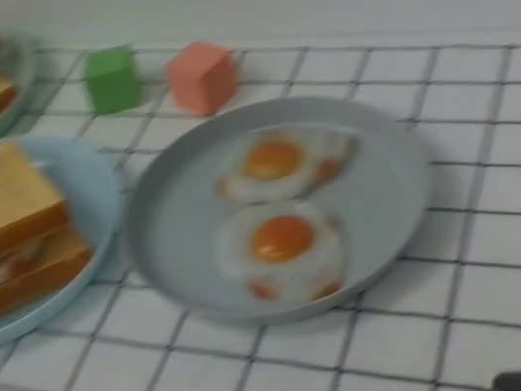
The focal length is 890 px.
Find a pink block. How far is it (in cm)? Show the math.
Pixel: (200, 68)
Opposite edges: (170, 88), (235, 68)
Size in pixels = sqrt((235 - 170)^2 + (88 - 68)^2) = 68 px
Real size ≈ 4.8 cm
Depth = focal length * real size / size in pixels = 890 * 4.8 / 68 = 62.8 cm
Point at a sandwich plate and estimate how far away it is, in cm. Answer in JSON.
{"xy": [70, 161], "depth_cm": 62.2}
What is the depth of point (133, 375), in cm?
48.4
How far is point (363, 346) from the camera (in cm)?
46.2
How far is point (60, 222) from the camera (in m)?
0.530
